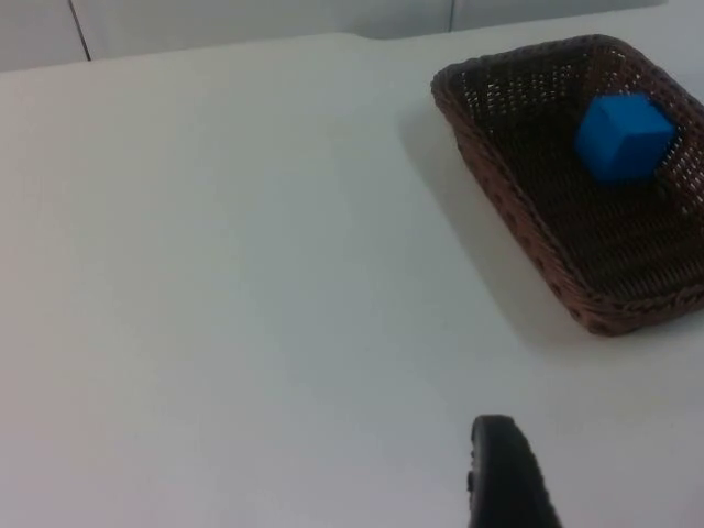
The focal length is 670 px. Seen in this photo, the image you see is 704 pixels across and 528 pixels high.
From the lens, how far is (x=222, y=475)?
0.412 meters

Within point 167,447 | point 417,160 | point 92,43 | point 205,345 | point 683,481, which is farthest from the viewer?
point 92,43

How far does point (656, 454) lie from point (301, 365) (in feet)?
0.764

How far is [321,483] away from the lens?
0.409m

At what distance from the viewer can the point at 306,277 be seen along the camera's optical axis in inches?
20.32

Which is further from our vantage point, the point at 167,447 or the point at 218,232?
the point at 218,232

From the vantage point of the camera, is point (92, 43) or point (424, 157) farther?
point (92, 43)

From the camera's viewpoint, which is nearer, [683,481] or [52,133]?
[683,481]

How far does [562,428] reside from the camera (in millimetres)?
436

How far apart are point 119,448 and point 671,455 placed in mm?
364

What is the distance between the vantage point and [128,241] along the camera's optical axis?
0.539 meters

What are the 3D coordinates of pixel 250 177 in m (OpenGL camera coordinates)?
(-0.093, 0.086, -0.591)

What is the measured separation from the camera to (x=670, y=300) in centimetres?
42.3

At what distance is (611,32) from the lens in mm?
754

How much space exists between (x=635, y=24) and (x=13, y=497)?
2.481ft

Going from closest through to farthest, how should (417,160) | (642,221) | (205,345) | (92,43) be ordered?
1. (205,345)
2. (642,221)
3. (417,160)
4. (92,43)

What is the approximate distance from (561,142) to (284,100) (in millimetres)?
267

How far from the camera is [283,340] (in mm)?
478

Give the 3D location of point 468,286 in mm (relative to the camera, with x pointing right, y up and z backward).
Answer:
(85, -8, -512)

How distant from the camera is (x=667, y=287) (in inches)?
19.70

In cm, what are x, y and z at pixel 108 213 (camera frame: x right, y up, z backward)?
(-20.4, 5.1, -55.9)

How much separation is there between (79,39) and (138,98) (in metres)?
0.094

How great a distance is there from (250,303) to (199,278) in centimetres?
4.7
